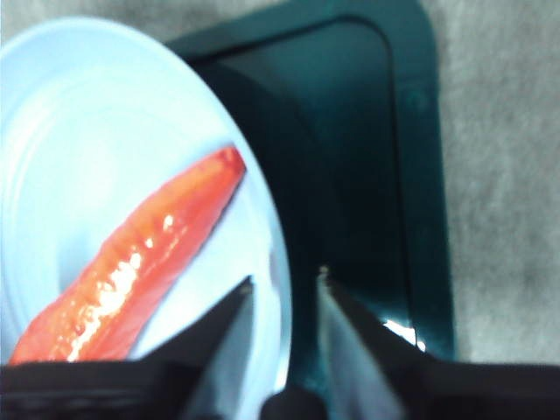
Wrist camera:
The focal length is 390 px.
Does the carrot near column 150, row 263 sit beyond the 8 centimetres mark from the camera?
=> Yes.
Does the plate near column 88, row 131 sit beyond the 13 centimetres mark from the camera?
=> Yes.
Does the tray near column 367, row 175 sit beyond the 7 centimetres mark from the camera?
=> Yes.
